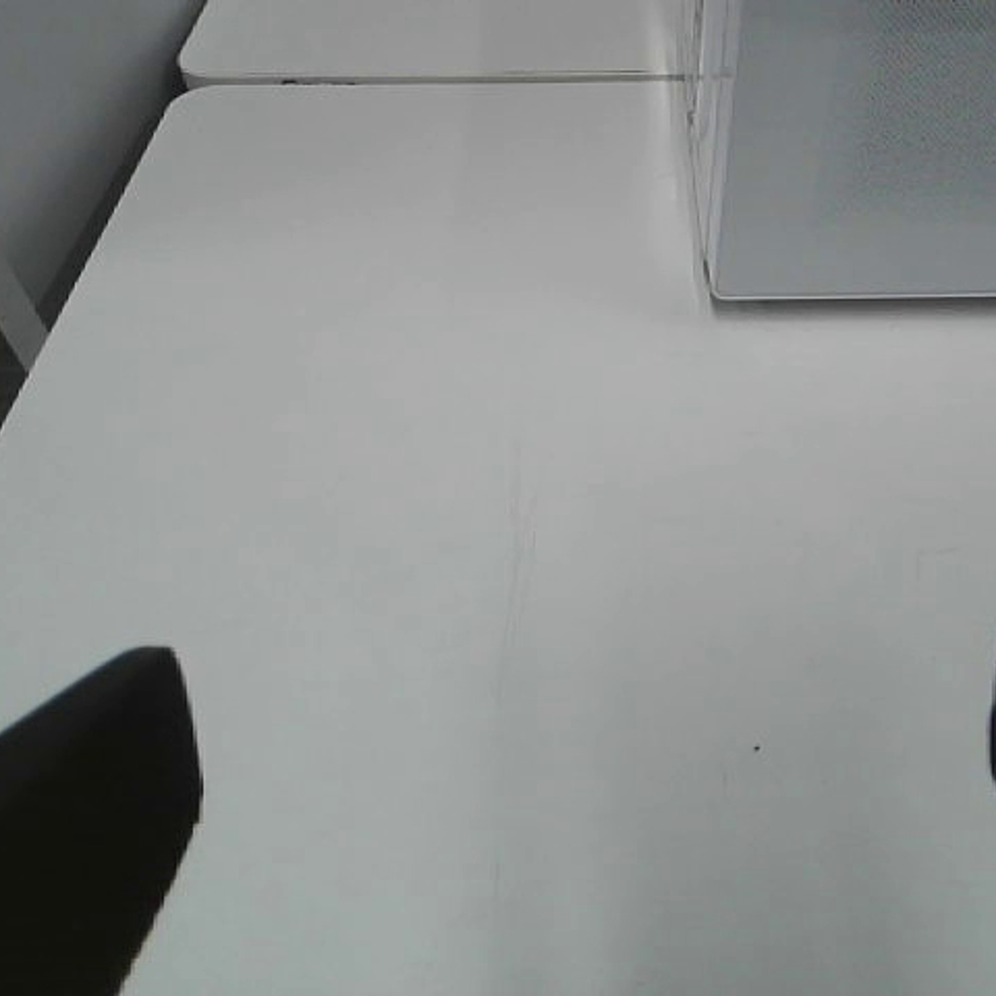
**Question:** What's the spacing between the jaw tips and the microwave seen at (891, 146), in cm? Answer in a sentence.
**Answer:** I estimate 40.6 cm.

